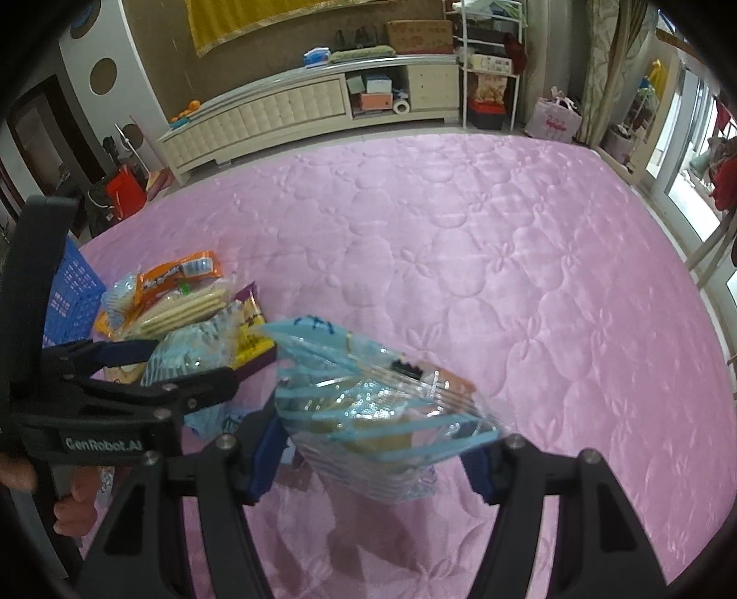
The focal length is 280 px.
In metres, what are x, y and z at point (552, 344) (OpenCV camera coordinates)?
(0.121, 0.021, 0.159)

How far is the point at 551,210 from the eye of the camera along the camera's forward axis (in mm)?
224

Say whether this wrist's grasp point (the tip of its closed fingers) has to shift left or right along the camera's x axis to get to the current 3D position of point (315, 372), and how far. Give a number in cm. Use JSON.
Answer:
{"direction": "left", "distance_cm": 1.9}

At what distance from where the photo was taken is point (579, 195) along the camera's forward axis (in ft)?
0.77

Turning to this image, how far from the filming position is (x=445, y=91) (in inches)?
40.95

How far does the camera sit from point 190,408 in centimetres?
10.3

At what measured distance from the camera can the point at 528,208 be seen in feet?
0.74

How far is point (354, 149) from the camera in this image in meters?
0.32

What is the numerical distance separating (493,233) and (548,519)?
8.48 inches

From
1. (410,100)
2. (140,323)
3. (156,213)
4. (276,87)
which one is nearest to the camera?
(140,323)

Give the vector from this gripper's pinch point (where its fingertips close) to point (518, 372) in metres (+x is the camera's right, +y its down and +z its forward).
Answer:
(0.090, 0.000, 0.024)

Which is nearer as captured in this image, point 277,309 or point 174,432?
point 174,432

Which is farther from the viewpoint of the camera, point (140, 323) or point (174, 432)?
point (140, 323)

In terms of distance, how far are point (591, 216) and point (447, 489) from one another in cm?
28.9

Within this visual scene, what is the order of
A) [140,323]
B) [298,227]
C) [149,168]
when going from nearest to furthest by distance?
[140,323] < [298,227] < [149,168]

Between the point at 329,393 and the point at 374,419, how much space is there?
0.64 inches

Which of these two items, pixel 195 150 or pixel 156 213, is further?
pixel 195 150

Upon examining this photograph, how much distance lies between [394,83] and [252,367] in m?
1.49

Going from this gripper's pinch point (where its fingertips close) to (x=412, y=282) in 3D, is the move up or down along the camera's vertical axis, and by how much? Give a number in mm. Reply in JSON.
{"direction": "up", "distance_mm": 59}

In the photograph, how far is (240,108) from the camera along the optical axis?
1.01 meters

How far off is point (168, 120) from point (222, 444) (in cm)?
214.0

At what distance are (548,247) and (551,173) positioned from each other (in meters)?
0.14

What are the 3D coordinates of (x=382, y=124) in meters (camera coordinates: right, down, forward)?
(0.066, -0.998, 1.243)

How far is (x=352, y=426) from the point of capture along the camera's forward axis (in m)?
0.08

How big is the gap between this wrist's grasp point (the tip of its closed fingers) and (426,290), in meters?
0.09

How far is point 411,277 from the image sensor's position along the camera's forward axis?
20.2cm

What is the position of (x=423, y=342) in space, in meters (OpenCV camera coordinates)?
(0.033, 0.018, 0.175)
